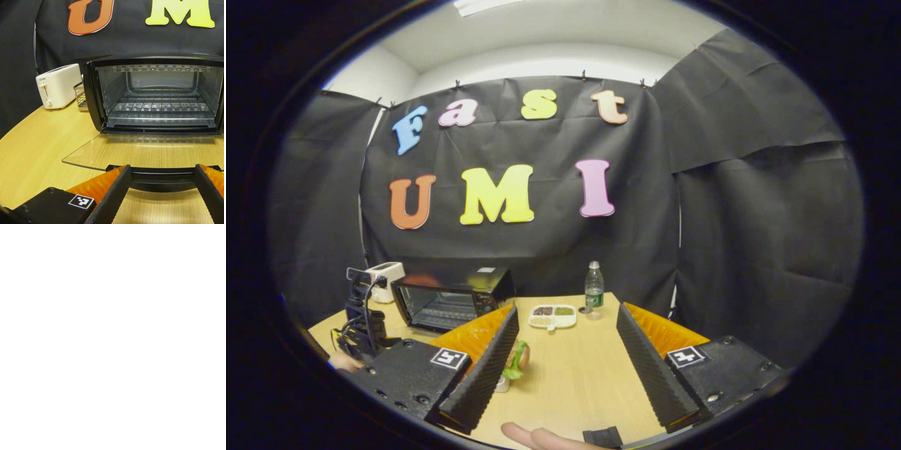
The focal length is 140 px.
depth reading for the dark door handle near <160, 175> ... 0.130 m.
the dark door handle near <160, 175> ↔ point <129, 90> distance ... 0.352 m.
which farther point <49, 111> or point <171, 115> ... Point <49, 111>.
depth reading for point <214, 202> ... 0.058 m.
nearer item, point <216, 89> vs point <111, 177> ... Point <111, 177>.
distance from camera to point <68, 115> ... 0.450 m.
